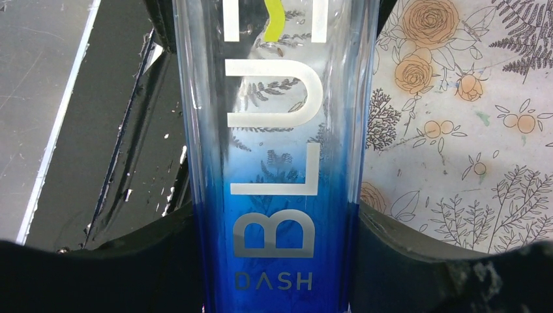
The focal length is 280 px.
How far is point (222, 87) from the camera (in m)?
0.08
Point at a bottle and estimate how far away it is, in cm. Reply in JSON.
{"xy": [275, 55], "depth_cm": 8.1}
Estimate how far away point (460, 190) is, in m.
0.20
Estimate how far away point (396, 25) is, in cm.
20.9
